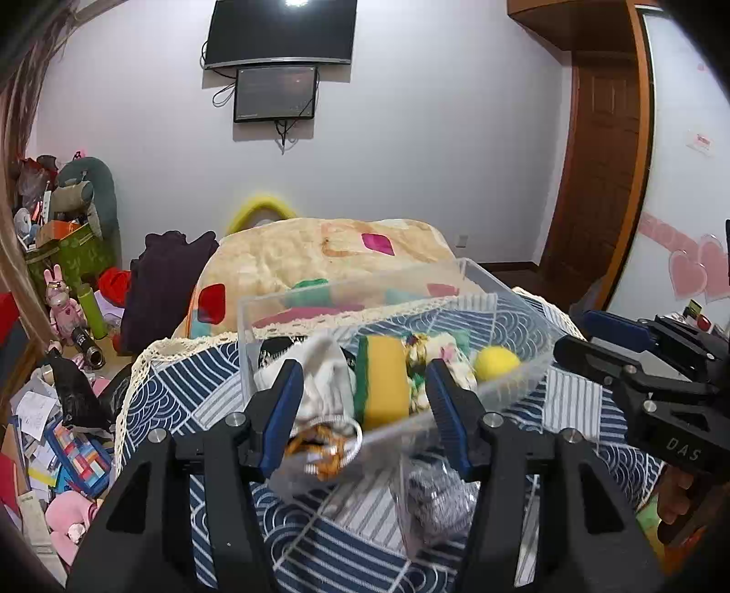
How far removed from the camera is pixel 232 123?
1.078 m

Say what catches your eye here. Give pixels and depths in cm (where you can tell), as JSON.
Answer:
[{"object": "yellow-green sponge", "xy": [383, 379], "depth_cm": 16.1}, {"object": "metal ring", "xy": [320, 451]}, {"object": "clear plastic bin", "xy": [493, 291]}, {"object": "floral cloth", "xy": [438, 353]}, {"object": "beige blanket mound", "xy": [328, 255], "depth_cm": 66.6}, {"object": "yellow felt ball", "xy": [495, 362], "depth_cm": 22.4}]

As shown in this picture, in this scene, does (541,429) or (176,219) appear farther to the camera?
(176,219)

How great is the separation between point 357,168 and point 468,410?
149.9 centimetres

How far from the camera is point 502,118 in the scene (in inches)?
55.47

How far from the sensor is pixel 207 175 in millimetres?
1177

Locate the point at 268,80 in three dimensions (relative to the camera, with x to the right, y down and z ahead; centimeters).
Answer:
(-45.0, -99.4, 95.9)

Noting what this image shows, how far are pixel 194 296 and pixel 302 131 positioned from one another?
1056 millimetres

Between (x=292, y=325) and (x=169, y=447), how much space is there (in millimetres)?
208

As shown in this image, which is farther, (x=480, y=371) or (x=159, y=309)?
(x=159, y=309)

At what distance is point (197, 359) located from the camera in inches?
10.11

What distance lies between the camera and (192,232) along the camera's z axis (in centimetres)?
130.1

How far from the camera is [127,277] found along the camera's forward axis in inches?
27.34

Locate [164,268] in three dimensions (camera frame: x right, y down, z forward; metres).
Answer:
(-0.492, -0.064, 0.557)

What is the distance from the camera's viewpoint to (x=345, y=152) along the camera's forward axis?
1332 millimetres

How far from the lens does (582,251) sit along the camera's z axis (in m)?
1.609

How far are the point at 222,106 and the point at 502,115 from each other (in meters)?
1.655

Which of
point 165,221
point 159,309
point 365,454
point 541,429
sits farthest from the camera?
point 165,221
